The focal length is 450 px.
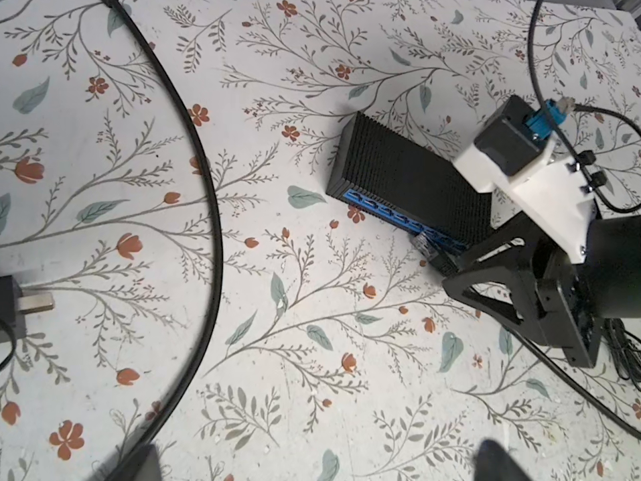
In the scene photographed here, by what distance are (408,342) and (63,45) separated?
323 mm

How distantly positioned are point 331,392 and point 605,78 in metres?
0.55

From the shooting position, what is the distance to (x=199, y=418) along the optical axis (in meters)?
0.28

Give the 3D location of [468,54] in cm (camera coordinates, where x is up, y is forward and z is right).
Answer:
(19.5, 49.5, 16.5)

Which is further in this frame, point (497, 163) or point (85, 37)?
point (85, 37)

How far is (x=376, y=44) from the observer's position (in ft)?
1.44

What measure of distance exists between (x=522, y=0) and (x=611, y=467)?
1.664 feet

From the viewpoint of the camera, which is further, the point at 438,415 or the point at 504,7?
the point at 504,7

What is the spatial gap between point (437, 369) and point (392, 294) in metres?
0.06

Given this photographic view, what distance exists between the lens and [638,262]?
0.845 ft

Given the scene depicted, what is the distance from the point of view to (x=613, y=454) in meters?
0.40

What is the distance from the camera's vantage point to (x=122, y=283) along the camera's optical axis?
0.28 metres

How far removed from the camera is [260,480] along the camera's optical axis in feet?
0.92

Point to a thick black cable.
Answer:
(218,254)

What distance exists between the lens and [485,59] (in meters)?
0.50

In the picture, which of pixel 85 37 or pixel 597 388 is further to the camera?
pixel 597 388

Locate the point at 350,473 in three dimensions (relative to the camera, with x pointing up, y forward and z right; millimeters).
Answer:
(-140, 302, 19)

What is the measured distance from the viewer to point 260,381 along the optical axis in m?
0.30
